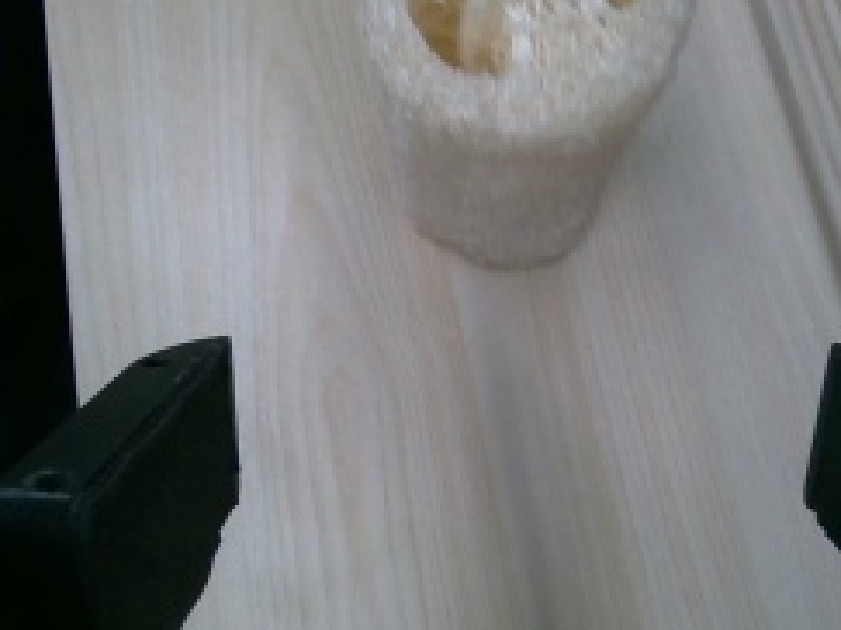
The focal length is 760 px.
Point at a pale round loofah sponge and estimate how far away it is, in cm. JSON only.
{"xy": [524, 1], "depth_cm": 13.1}
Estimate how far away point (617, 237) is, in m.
0.21
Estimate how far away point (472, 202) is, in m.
0.17
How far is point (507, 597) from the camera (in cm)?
18.9
